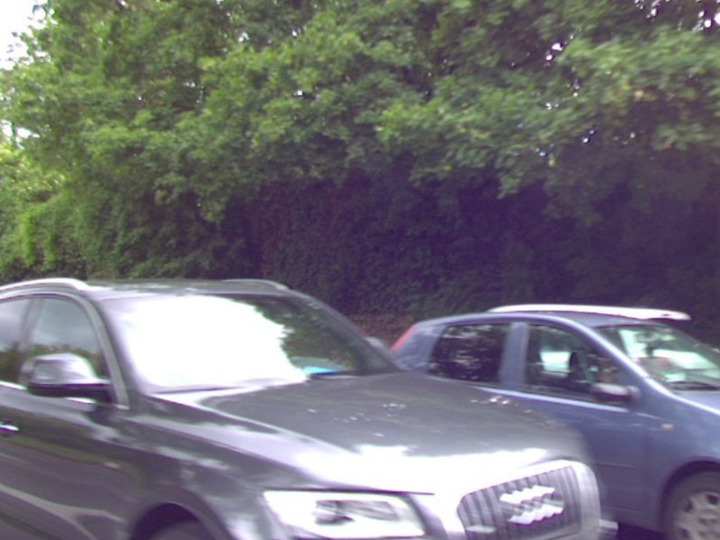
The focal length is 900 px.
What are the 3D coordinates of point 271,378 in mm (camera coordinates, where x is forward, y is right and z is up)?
(5239, -494, -608)

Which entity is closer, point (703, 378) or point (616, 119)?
point (703, 378)

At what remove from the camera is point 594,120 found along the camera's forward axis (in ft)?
39.3

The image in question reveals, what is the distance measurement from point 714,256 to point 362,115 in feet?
32.7

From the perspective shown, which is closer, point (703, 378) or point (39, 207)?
point (703, 378)

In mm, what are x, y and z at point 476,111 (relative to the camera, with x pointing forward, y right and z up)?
(13605, 1806, 2352)

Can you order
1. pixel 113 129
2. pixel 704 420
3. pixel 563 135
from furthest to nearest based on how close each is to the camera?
pixel 113 129
pixel 563 135
pixel 704 420

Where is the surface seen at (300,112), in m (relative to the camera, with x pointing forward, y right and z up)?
(15.56, -0.97, 2.59)

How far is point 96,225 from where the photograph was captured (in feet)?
90.5

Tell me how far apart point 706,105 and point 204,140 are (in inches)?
351

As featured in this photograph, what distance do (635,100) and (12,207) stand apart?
3268 centimetres

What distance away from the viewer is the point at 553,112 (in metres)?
12.4

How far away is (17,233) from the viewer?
35.6 m

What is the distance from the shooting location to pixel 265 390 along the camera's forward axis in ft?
16.8

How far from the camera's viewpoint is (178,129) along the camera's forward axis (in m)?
21.8

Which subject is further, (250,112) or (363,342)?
(250,112)

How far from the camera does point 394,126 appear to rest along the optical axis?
16.3 m

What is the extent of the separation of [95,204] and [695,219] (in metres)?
16.7

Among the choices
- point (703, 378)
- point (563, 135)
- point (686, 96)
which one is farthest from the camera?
point (563, 135)

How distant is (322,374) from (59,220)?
3005 centimetres

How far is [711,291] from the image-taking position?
18.2 meters

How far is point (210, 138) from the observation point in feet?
63.6

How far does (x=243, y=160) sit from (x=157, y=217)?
6.85 meters
